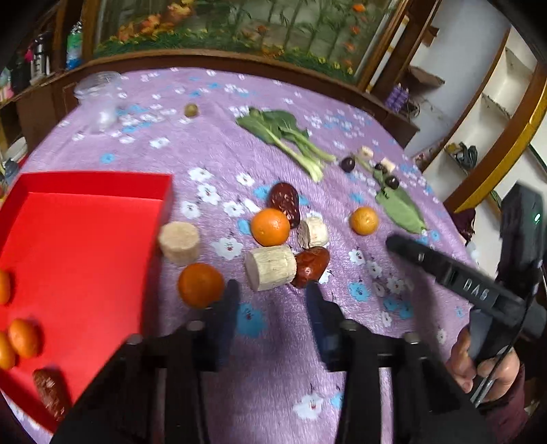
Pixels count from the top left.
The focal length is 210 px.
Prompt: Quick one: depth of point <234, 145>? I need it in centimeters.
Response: 26.6 cm

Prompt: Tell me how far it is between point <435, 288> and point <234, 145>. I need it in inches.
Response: 14.0 in

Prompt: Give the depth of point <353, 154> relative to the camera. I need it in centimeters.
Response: 36.3 cm

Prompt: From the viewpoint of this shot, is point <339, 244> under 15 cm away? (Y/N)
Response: N

